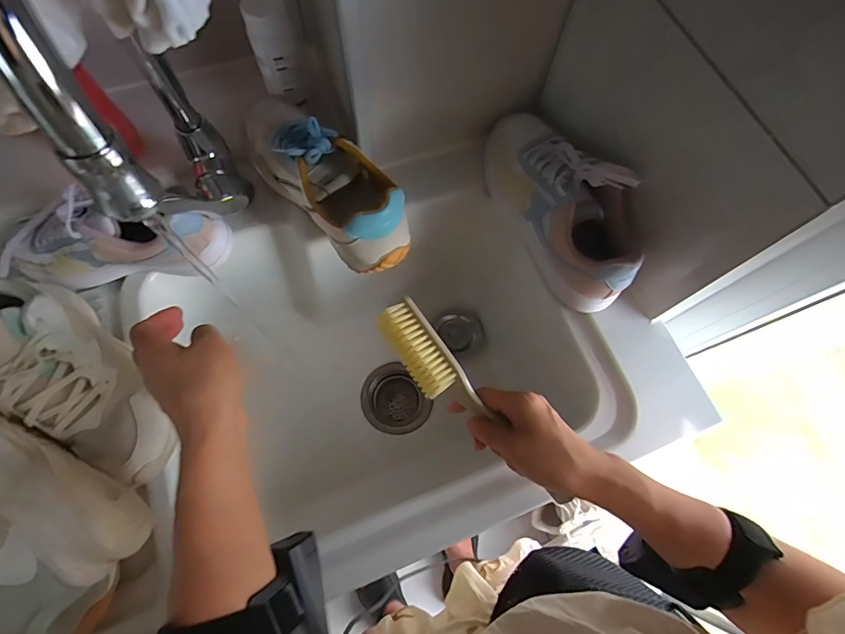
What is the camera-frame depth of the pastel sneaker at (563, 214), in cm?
46.6
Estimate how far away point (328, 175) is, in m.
0.417
